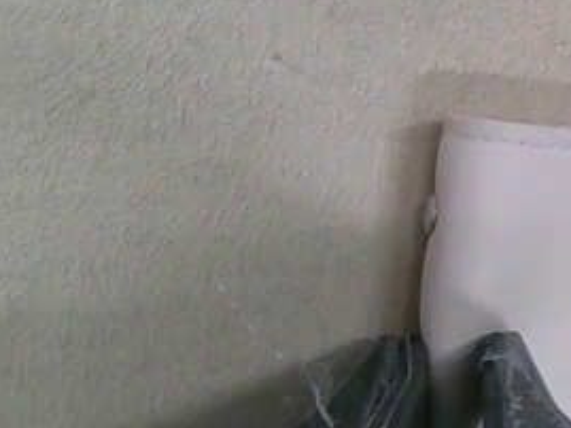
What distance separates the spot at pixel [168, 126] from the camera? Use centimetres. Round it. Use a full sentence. By my estimate, the spot at pixel [168, 126] is 13 centimetres from the camera.
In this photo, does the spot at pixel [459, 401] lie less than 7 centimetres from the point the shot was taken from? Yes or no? No.
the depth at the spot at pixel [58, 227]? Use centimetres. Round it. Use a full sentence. The spot at pixel [58, 227] lies at roughly 13 centimetres from the camera.
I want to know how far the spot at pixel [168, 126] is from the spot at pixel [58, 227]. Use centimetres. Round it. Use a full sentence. Measured point to point, the spot at pixel [168, 126] and the spot at pixel [58, 227] are 2 centimetres apart.
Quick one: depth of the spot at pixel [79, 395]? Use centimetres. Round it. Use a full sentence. The spot at pixel [79, 395] has a depth from the camera of 14 centimetres.
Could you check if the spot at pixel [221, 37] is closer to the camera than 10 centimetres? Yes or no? No.
